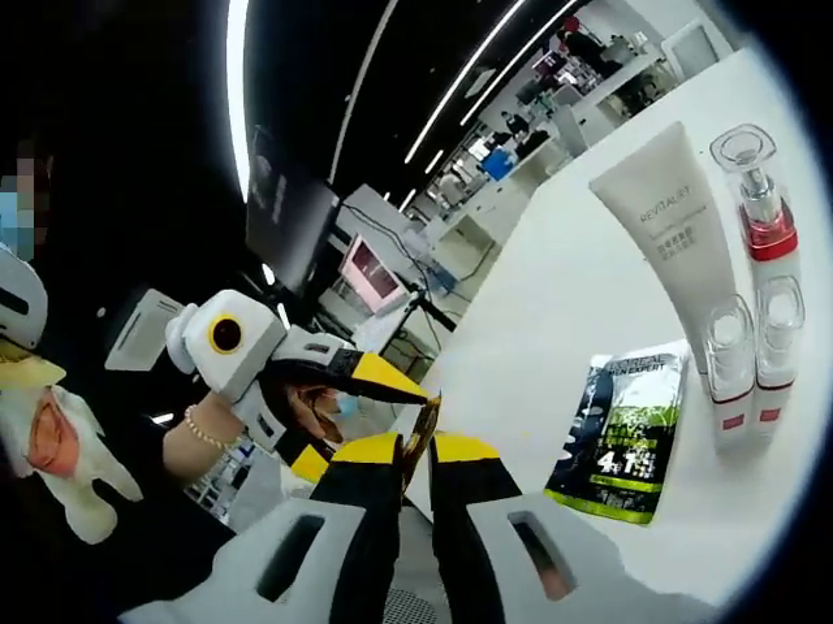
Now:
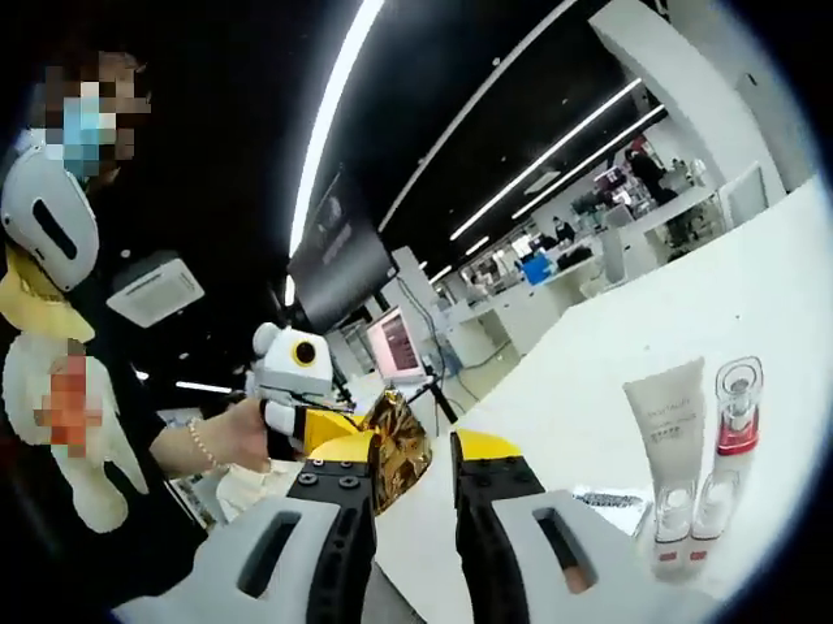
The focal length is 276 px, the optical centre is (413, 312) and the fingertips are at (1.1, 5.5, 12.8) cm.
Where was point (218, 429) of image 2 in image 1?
[207, 414]
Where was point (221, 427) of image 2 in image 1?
[209, 411]
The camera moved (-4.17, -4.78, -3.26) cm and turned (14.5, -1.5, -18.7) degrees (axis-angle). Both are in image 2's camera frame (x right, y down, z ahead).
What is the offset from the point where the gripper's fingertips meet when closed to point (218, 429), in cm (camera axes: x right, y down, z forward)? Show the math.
Match in image 1: (207, 414)
Lens distortion: too large to triangulate
Estimated depth: about 23.4 cm
Right of the camera: about -22.1 cm
Down from the camera: about 13.3 cm
Offset = (right, down, depth) - fingertips = (-22.1, 13.3, 23.4) - (1.1, 5.5, 12.8) = (-23.2, 7.8, 10.6) cm
Would closing now pinch that exact spot? no
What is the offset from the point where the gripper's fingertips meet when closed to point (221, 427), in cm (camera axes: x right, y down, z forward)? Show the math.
Match in image 1: (209, 411)
Lens distortion: too large to triangulate
Estimated depth: about 23.8 cm
Right of the camera: about -21.7 cm
Down from the camera: about 13.0 cm
Offset = (right, down, depth) - fingertips = (-21.7, 13.0, 23.8) - (1.1, 5.5, 12.8) = (-22.8, 7.5, 11.0) cm
Would closing now pinch that exact spot? no
